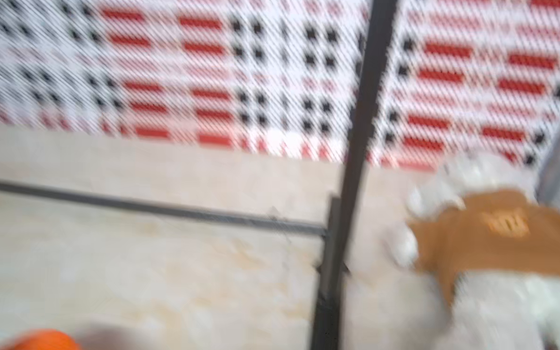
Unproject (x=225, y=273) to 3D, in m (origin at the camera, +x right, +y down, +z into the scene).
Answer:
(-0.054, 0.098, 0.338)

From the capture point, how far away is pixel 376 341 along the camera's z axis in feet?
0.867

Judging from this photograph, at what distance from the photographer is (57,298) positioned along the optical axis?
324 millimetres

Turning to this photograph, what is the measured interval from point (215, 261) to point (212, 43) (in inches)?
12.45

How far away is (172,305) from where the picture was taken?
31.0 centimetres

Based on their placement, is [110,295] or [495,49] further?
[495,49]

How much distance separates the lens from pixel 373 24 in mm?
163

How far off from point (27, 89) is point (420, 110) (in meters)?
0.666

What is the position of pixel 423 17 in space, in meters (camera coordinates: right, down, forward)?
(0.197, -0.198, 0.426)

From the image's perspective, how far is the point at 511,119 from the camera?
17.76 inches

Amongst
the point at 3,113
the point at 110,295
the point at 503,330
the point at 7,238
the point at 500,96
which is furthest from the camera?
the point at 3,113

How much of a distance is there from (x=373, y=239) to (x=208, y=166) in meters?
0.277

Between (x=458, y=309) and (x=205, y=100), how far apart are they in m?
0.475

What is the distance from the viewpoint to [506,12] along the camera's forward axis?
0.395 m

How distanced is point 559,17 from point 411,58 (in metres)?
0.186

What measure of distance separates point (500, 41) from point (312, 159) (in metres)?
0.308

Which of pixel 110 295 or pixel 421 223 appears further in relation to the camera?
pixel 110 295

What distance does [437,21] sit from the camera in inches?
16.62

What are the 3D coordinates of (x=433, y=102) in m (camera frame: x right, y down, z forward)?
(0.239, -0.104, 0.473)

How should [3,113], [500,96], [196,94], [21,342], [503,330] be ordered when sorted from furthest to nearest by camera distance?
[3,113] > [196,94] > [500,96] > [21,342] > [503,330]

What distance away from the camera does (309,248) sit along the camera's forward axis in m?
0.361

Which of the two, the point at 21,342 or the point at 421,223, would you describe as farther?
the point at 421,223

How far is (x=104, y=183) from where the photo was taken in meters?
0.480
